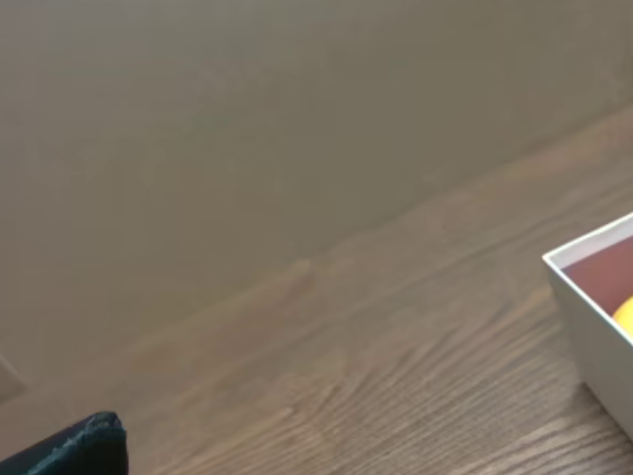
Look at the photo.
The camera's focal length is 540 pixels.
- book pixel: book not found
